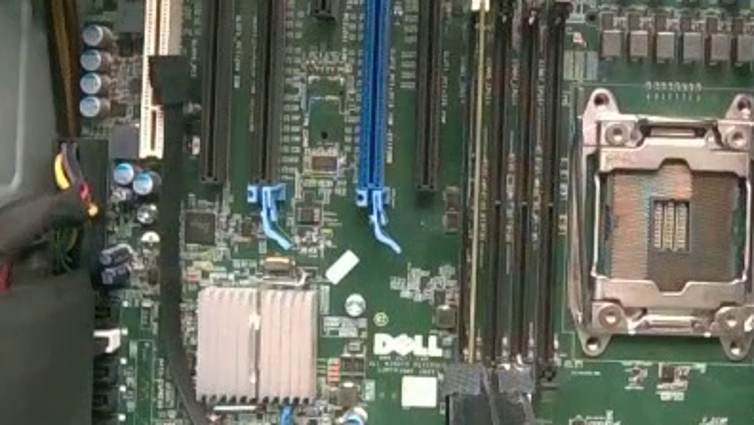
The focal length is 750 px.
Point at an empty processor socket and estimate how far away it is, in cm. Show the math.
Location: (673, 220)
Opposite edges: (667, 333), (670, 118)
Span in the image = √((670 − 667)² + (333 − 118)²) = 215 px
True span ≈ 8.3 cm
Distance = focal length × true span / span in the image = 750 × 8.3 / 215 = 29.0 cm
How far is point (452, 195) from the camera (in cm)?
29.2
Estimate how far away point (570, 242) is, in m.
0.290
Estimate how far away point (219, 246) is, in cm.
29.2
